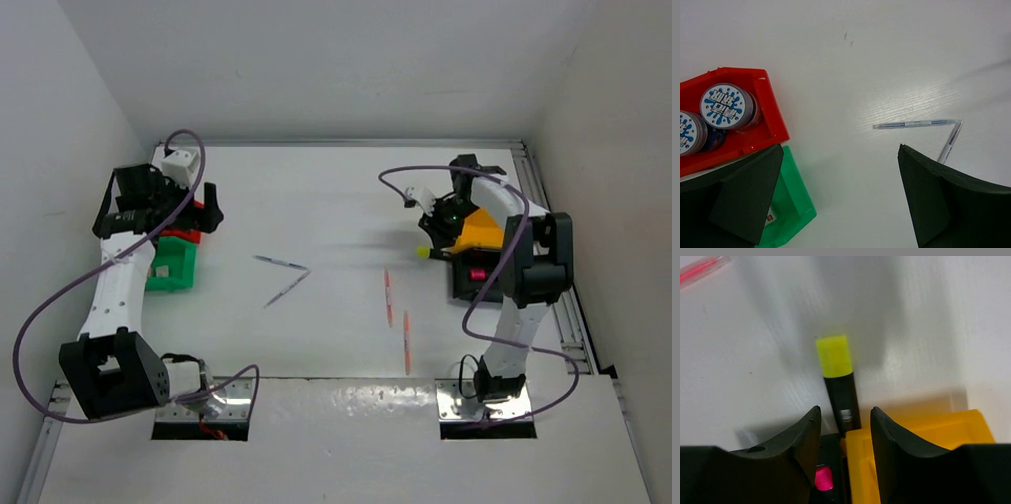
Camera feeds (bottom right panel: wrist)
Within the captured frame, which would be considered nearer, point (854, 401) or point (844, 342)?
point (844, 342)

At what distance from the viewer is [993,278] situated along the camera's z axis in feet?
0.497

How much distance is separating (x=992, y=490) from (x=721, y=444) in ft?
0.895

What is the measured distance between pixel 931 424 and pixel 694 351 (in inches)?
8.84

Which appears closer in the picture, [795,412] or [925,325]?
[925,325]

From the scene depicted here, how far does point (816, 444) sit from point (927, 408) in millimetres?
127

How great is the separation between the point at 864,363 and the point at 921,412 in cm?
7.8

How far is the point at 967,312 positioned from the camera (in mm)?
163

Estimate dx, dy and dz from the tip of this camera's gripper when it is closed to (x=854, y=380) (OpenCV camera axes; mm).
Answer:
(8, -23, 44)

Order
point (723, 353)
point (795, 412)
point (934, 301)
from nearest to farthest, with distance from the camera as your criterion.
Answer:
point (934, 301)
point (723, 353)
point (795, 412)

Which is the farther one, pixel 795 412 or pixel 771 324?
pixel 795 412

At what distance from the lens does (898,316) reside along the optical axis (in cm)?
16.6

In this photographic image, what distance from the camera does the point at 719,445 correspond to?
0.776ft

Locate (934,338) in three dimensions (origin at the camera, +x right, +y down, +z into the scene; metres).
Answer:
(0.073, -0.038, 0.173)

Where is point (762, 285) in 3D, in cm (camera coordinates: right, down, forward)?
(-6.9, -7.7, 15.9)

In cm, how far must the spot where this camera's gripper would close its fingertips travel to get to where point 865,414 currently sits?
6.5

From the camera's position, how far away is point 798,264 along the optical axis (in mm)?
152

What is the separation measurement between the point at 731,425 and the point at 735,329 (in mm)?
108

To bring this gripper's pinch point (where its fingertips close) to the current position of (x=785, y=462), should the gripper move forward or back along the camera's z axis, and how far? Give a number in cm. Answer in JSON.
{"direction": "back", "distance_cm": 8.6}

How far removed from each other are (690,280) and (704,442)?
0.570ft

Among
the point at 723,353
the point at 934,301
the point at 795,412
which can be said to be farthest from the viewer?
the point at 795,412

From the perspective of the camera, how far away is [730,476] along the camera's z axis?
40 mm

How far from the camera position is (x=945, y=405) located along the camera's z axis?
0.664ft

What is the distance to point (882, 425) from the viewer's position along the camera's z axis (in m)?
0.107

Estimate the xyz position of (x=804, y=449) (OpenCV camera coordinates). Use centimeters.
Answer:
(-2.0, 3.0, 9.2)

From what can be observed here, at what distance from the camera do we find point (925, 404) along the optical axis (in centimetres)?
20.2

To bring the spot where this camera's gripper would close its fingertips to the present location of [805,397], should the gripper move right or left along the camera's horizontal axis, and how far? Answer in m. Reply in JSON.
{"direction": "left", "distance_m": 0.041}
